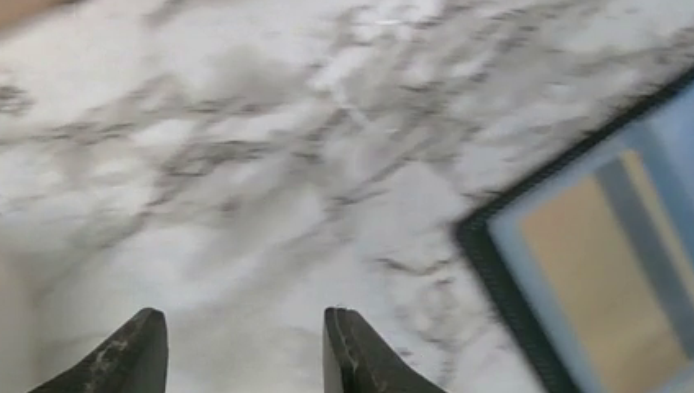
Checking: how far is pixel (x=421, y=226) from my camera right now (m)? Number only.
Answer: 0.267
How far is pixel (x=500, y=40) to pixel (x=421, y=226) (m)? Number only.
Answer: 0.074
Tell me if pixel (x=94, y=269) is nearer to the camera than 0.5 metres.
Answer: yes
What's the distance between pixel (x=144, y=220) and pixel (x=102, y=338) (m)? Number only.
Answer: 0.045
